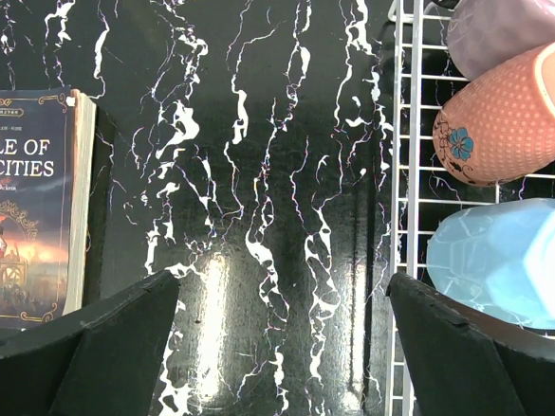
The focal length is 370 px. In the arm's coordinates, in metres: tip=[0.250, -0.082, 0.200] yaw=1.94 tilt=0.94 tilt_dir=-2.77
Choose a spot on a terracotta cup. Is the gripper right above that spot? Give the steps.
Terracotta cup: at (523, 114)
Spot straight below the gripper: (286, 266)
Error right in the picture ≈ 0.135 m
Error up in the picture ≈ 0.092 m
Picture right, in the arm's axes = (cos(yaw), sin(yaw)) = (cos(1.94), sin(1.94)) = (-0.361, 0.933)
Picture up, in the arm's axes = (-sin(yaw), cos(yaw)) = (-0.933, -0.361)
Move = error right × picture right + error up × picture up = 0.135 × (-0.361, 0.933) + 0.092 × (-0.933, -0.361) = (-0.135, 0.093) m
New position = tip + move = (0.250, -0.082) + (-0.135, 0.093) = (0.115, 0.011) m
Distance to move = √((-0.135)² + 0.093²) = 0.164 m
Lined up (within 0.02 m)? 0.164 ≥ 0.02, so no
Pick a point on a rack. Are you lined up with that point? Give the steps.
Rack: at (426, 194)
Spot straight below the gripper: (286, 266)
Error right in the picture ≈ 0.129 m
Error up in the picture ≈ 0.068 m
Picture right, in the arm's axes = (cos(yaw), sin(yaw)) = (cos(1.94), sin(1.94)) = (-0.361, 0.933)
Picture up, in the arm's axes = (-sin(yaw), cos(yaw)) = (-0.933, -0.361)
Move = error right × picture right + error up × picture up = 0.129 × (-0.361, 0.933) + 0.068 × (-0.933, -0.361) = (-0.110, 0.096) m
New position = tip + move = (0.250, -0.082) + (-0.110, 0.096) = (0.140, 0.014) m
Distance to move = √((-0.110)² + 0.096²) = 0.146 m
Lined up (within 0.02 m)? 0.146 ≥ 0.02, so no
